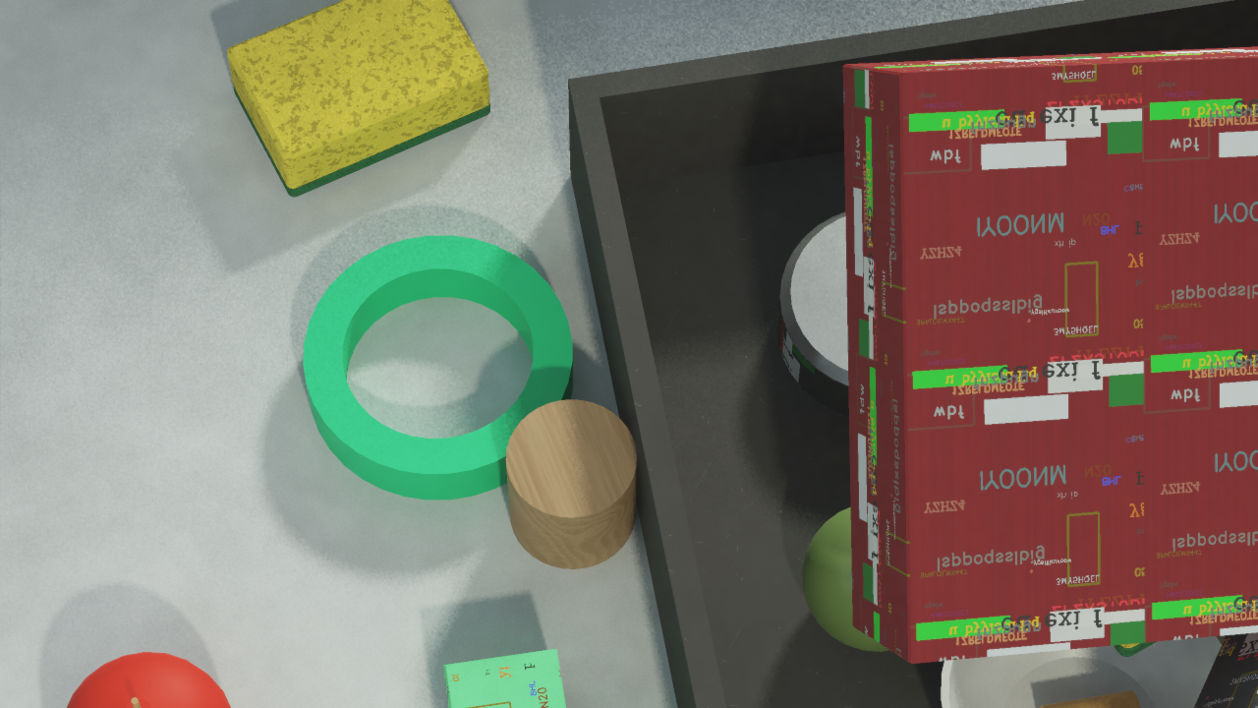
[INFO] proximity winner point [1006, 477] vs the sponge at [357, 86]: point [1006, 477]
[INFO] measured depth of the cylinder at [572, 484] (metres): 1.3
[INFO] camera-to-point [711, 310] distance (metres): 1.4
[INFO] camera-to-point [1127, 27] distance (metres): 1.4
